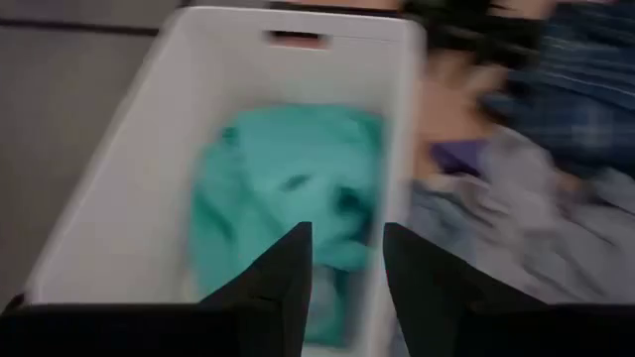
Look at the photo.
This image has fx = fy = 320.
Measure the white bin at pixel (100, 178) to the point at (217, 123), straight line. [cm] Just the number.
20.8

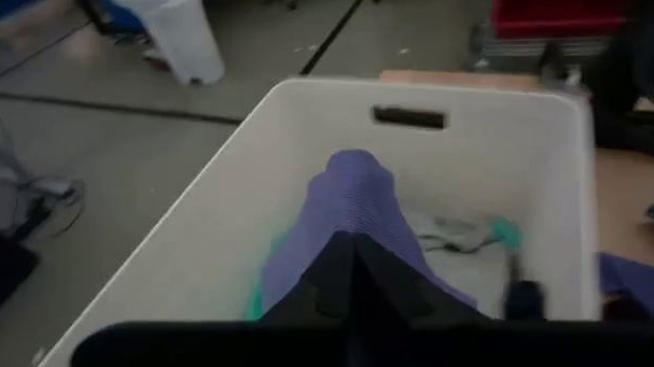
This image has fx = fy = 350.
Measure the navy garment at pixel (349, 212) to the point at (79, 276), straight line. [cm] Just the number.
173.2

